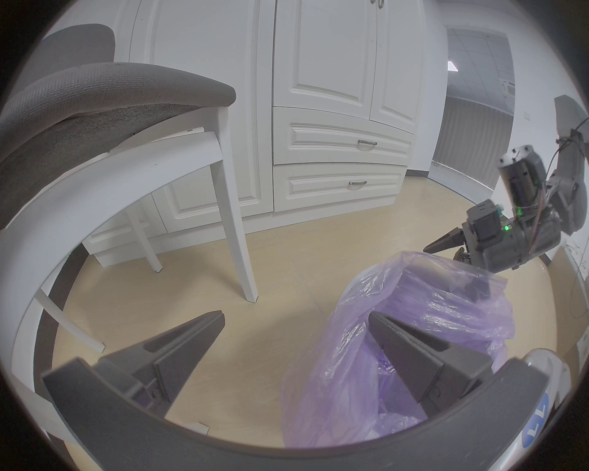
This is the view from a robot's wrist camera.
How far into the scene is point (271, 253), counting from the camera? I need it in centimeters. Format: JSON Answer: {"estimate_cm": 54.7}
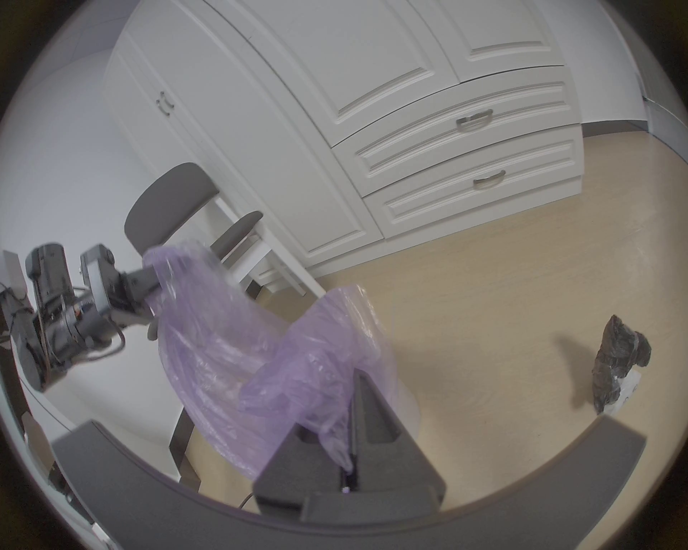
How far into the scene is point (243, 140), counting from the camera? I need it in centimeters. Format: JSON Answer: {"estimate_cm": 48.6}
